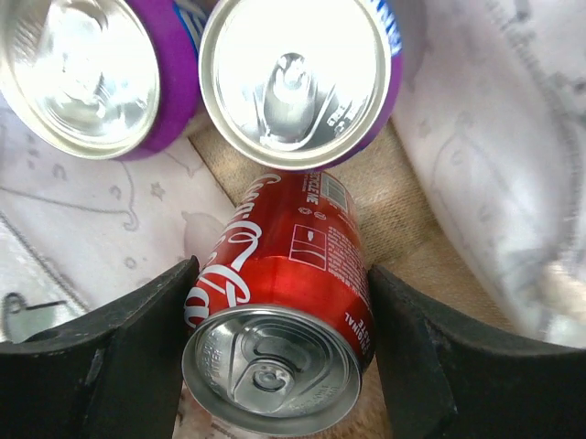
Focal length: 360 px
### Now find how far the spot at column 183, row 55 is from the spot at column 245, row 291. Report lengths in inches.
2.9 inches.

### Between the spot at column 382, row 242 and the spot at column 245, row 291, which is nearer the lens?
The spot at column 245, row 291.

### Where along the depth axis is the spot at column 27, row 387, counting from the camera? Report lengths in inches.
2.0 inches.

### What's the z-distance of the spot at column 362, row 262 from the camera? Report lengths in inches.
5.1 inches.

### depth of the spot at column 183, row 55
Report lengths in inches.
4.4 inches.

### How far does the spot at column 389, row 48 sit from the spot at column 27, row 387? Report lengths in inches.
4.1 inches.

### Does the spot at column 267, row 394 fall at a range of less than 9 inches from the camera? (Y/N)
Y.

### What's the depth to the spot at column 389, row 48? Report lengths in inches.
3.7 inches.

